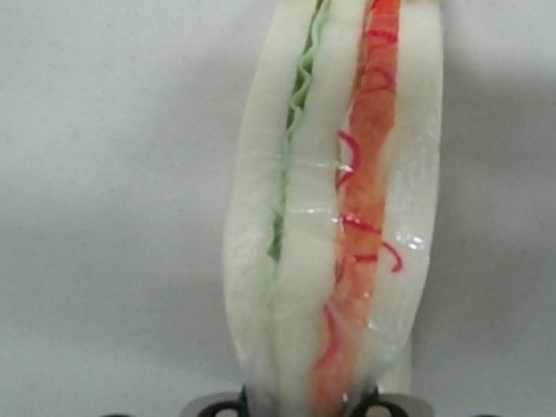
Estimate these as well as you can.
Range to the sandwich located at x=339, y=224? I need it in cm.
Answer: The depth is 12.9 centimetres.
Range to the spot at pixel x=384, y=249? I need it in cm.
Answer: The depth is 12.7 centimetres.
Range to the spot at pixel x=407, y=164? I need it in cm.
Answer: The depth is 13.5 centimetres.
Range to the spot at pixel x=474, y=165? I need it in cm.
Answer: The depth is 19.7 centimetres.
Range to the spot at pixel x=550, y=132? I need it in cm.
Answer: The depth is 18.8 centimetres.
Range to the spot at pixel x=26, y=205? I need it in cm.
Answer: The depth is 22.9 centimetres.
